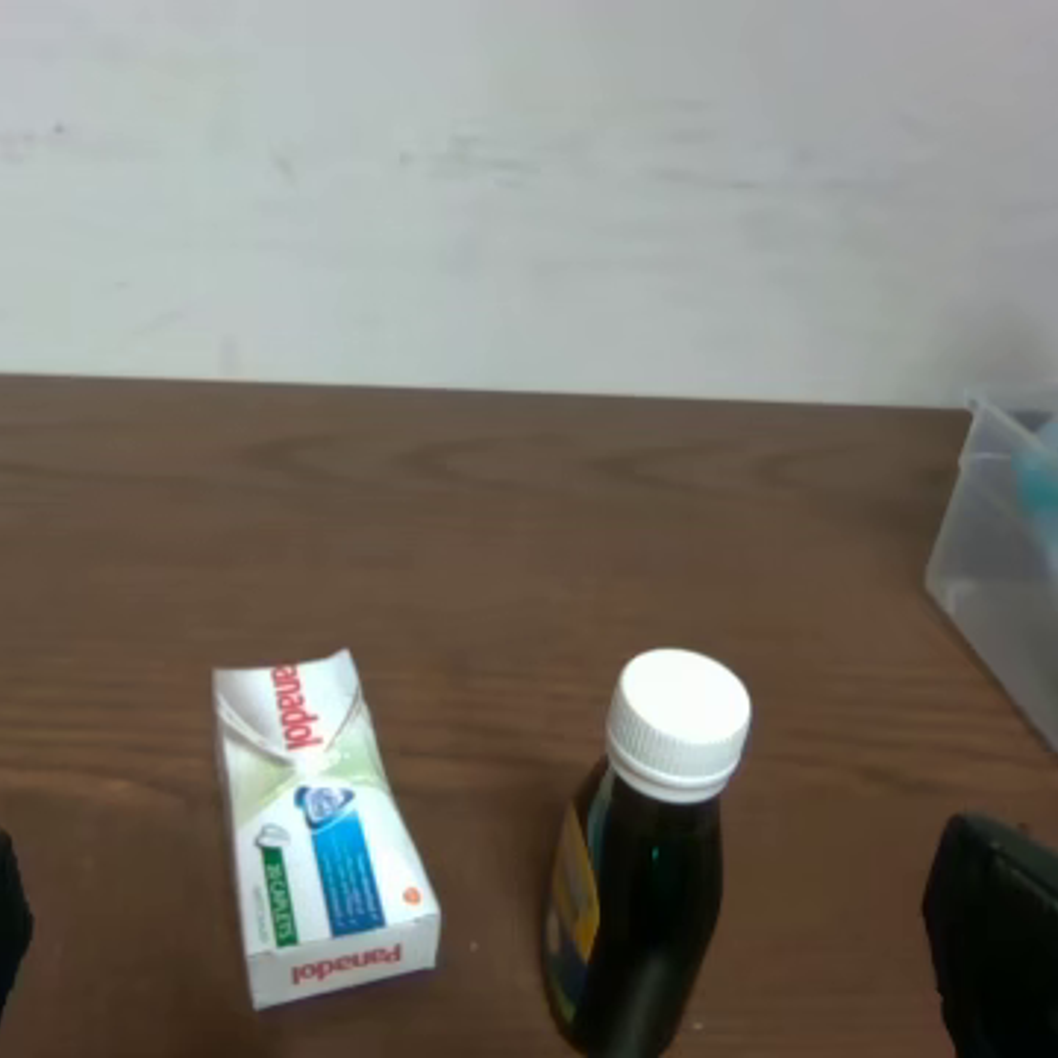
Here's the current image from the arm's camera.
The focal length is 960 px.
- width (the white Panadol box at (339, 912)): 5 cm
